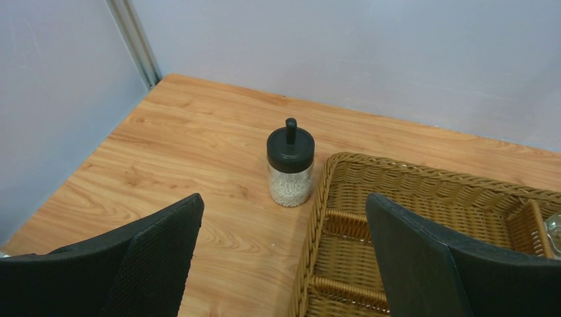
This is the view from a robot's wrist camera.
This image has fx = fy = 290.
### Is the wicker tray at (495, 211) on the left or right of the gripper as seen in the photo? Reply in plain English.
Compared with the jaws, the wicker tray at (495, 211) is off to the right.

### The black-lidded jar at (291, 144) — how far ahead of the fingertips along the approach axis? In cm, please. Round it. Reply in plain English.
The gripper's remaining advance to be level with the black-lidded jar at (291, 144) is 16 cm.

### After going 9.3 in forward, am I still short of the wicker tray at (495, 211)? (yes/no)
no

